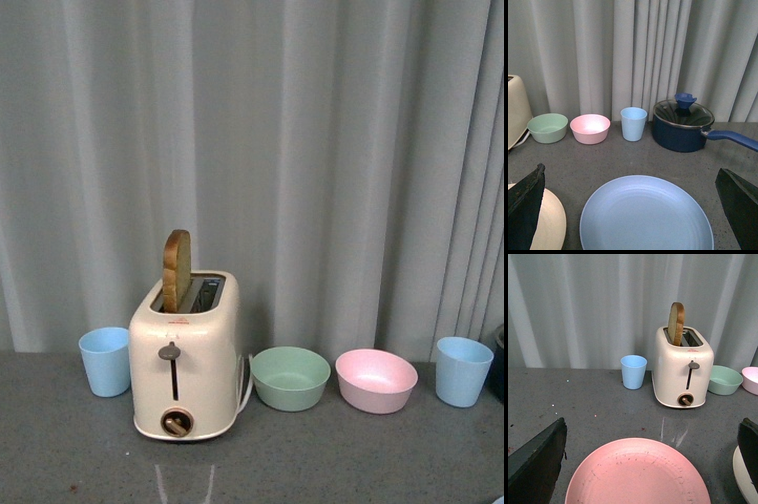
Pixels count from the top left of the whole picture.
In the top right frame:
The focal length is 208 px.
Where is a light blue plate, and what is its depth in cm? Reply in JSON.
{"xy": [645, 215], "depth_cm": 39.3}
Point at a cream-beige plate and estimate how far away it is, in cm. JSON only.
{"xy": [555, 219], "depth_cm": 36.6}
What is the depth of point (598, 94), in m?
0.658
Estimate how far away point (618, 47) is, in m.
0.577
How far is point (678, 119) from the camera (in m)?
0.554
